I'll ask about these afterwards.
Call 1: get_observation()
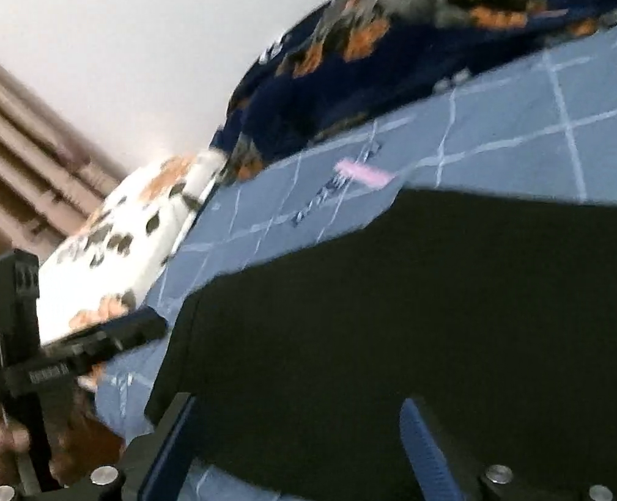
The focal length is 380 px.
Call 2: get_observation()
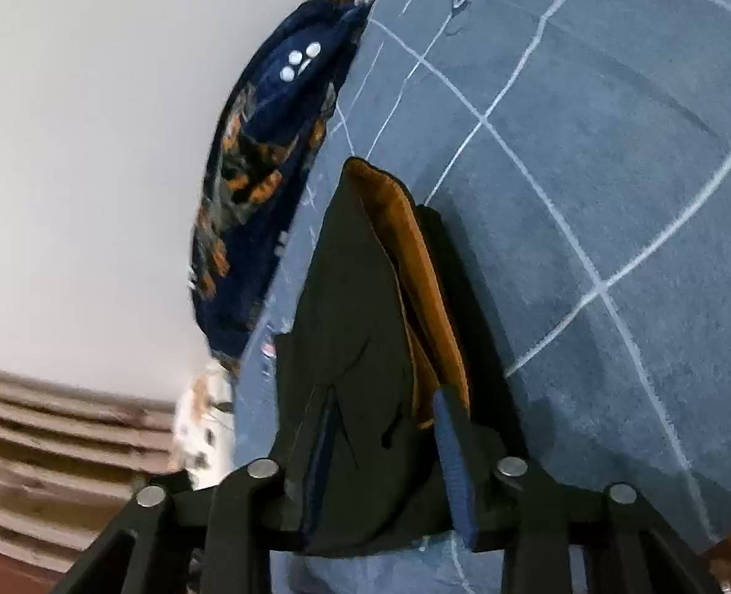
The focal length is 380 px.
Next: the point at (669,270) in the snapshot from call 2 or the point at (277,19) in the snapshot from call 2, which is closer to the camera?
the point at (669,270) in the snapshot from call 2
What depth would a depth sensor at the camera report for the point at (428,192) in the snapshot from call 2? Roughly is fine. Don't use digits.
twenty-four centimetres
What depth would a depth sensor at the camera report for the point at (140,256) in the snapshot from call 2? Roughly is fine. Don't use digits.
eighty-one centimetres
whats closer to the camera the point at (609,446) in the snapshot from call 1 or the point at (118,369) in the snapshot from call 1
the point at (609,446) in the snapshot from call 1
